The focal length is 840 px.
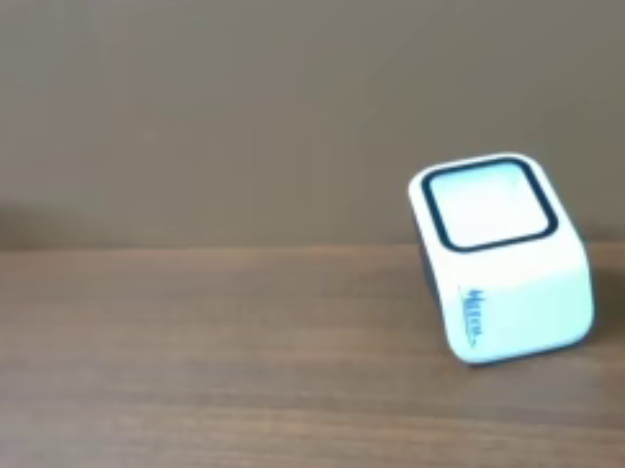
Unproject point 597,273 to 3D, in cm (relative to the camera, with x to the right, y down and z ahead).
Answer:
(20.0, 2.8, 56.1)

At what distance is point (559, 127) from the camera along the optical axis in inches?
23.21

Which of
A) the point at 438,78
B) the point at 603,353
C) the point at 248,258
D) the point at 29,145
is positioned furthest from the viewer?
the point at 29,145

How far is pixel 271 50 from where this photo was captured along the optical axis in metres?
0.653

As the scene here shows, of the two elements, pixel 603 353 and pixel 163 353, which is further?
pixel 163 353

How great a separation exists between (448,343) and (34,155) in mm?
450

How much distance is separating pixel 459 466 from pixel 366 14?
13.58 inches

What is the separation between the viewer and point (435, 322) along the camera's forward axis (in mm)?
546

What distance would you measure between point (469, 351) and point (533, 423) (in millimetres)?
70

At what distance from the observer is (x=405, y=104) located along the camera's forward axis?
2.062ft

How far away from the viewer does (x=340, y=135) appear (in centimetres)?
66.1

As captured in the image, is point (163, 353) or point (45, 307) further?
point (45, 307)

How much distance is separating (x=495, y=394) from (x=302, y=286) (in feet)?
0.721

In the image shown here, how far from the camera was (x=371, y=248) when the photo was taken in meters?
0.682

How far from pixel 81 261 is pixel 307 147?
0.249m

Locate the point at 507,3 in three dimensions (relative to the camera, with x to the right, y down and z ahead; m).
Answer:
(0.135, -0.158, 0.568)

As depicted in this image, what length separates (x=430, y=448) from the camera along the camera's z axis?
0.423m

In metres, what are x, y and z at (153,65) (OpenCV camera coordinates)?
(-0.124, -0.134, 0.701)

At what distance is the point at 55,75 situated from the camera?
2.435 feet

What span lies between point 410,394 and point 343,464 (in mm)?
68

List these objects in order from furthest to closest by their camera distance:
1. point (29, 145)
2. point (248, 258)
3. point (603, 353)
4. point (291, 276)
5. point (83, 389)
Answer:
point (29, 145)
point (248, 258)
point (291, 276)
point (83, 389)
point (603, 353)

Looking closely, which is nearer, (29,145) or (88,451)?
(88,451)

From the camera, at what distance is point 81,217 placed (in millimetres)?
801
